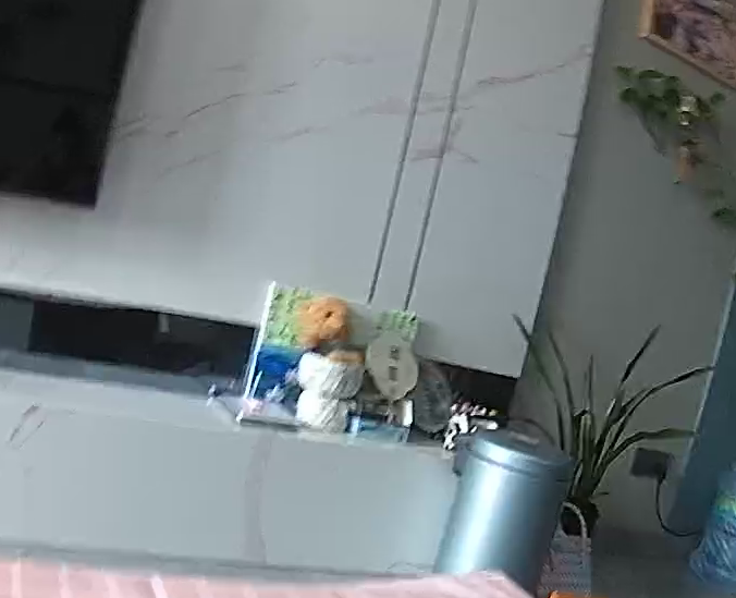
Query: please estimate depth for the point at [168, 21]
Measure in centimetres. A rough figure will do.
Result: That's 174 cm.
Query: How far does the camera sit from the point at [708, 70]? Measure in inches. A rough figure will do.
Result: Somewhere near 94 in.
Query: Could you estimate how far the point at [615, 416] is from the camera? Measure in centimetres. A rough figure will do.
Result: Roughly 213 cm from the viewpoint.
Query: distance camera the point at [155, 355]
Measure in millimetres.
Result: 1821 mm, roughly.
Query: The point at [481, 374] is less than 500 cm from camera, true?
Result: yes
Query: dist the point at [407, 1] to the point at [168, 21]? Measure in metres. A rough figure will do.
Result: Roughly 0.59 m.
